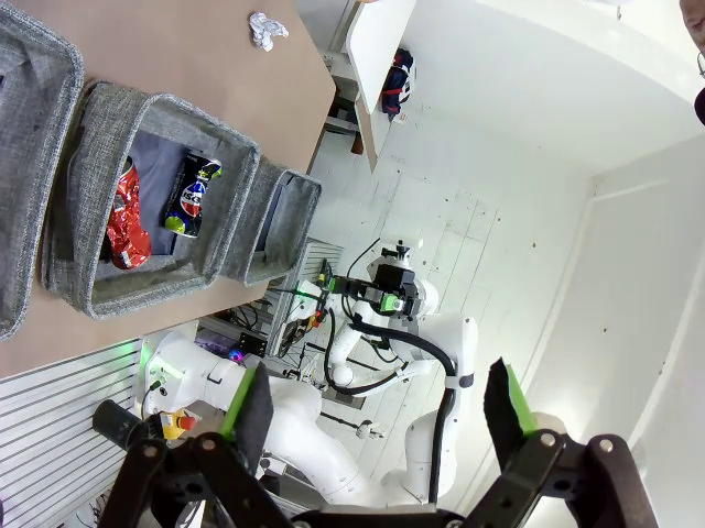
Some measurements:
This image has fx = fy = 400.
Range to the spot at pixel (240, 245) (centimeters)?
It's 65.5 centimeters away.
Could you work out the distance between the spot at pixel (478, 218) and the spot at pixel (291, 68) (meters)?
About 3.139 meters.
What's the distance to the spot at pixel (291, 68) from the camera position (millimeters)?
702 millimeters from the camera.
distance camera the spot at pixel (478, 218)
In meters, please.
3.575 meters.
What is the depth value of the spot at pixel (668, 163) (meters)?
2.039 meters, roughly.
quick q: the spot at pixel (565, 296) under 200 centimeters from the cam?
nope
